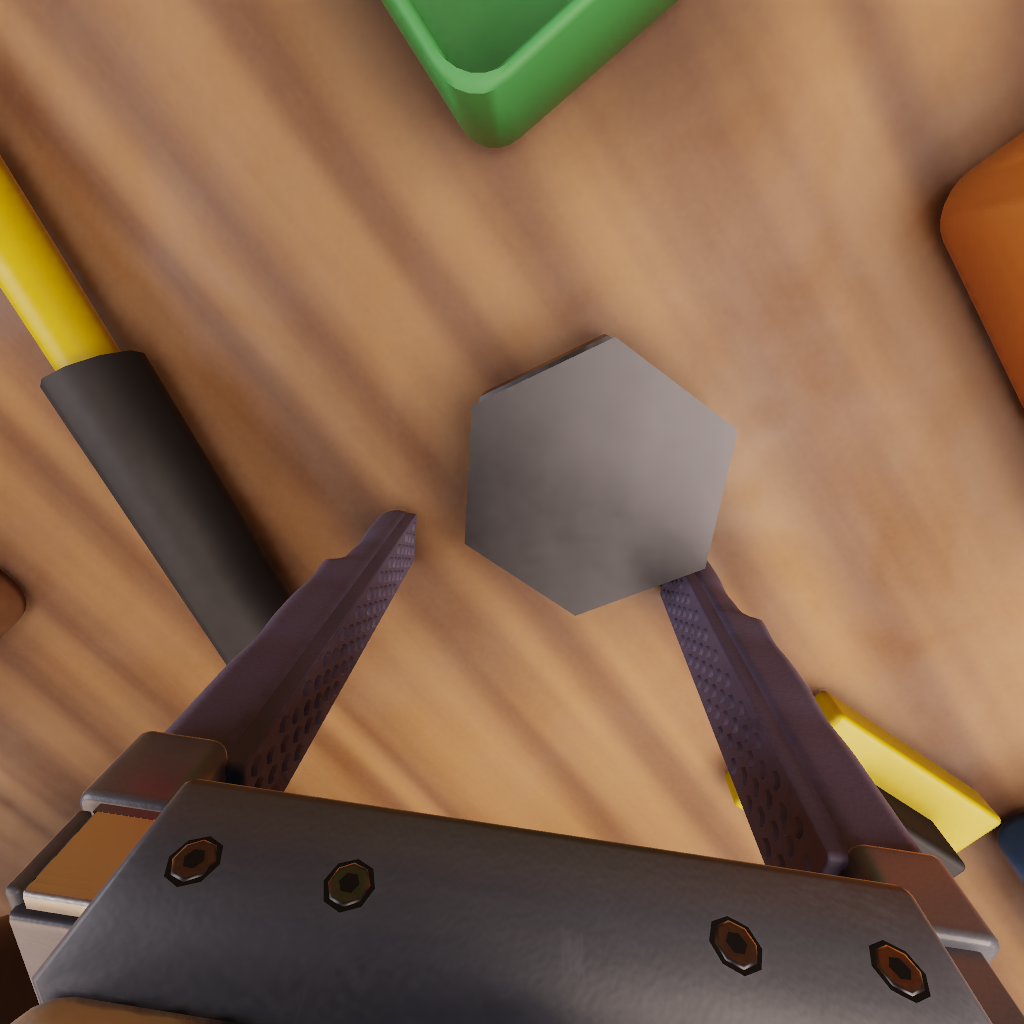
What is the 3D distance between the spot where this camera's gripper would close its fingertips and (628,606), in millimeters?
35

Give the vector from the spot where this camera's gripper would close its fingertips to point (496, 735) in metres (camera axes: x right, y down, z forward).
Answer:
(-0.015, 0.070, 0.027)

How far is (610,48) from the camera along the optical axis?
0.367ft

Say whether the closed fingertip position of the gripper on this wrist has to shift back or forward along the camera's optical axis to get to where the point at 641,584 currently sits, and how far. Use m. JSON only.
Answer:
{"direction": "back", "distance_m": 0.028}

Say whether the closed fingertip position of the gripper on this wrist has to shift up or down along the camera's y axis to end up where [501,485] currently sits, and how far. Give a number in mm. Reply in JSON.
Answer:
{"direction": "up", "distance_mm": 20}

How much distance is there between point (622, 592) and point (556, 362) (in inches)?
2.52

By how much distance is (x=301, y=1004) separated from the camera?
0.134 feet

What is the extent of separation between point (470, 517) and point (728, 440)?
0.07 m

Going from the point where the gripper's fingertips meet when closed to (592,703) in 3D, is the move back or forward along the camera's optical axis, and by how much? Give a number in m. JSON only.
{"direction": "forward", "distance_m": 0.019}

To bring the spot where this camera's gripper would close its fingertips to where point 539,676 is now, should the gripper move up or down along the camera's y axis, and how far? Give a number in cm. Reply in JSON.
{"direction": "down", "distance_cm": 4.5}

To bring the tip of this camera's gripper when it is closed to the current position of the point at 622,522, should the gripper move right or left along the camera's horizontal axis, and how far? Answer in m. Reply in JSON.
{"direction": "right", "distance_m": 0.020}

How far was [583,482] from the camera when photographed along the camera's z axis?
5.15 inches

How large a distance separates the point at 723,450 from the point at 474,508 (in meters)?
0.06

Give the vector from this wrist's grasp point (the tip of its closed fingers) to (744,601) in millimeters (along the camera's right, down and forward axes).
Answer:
(66, 15, 1)

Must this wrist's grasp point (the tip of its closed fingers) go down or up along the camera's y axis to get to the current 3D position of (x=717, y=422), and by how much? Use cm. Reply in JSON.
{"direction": "up", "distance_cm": 3.5}

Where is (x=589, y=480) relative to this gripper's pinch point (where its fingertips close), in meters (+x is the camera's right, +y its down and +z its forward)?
(0.011, -0.022, -0.037)

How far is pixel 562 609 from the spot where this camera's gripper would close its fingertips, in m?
0.02

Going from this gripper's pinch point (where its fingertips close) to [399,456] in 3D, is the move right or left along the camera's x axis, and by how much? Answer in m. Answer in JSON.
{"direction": "left", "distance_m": 0.044}

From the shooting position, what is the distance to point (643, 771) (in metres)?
0.20

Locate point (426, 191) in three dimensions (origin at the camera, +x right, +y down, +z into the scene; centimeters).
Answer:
(-2.2, -8.3, 13.4)
